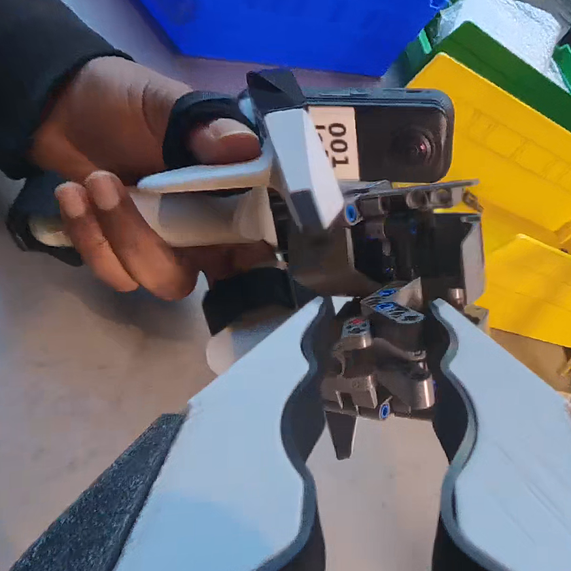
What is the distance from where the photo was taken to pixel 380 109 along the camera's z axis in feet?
0.884

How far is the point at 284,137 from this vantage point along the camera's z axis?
0.170 meters

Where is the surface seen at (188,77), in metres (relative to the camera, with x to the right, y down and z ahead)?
(-0.066, -0.152, 0.449)

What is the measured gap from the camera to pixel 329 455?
283 mm

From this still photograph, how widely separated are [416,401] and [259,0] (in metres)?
0.396

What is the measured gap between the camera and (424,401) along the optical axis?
5.26 inches

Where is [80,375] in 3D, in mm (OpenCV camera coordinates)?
(-89, 44, 258)

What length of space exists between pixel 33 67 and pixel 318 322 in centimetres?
20.8

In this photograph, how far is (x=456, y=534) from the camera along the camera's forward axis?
0.065m

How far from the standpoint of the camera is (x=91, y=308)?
0.283 meters

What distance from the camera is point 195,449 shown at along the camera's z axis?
87 millimetres

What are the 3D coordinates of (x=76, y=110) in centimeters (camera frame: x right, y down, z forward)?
(-8.4, -7.0, 25.9)

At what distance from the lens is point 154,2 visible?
45.1cm

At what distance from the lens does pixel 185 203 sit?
23.4 cm
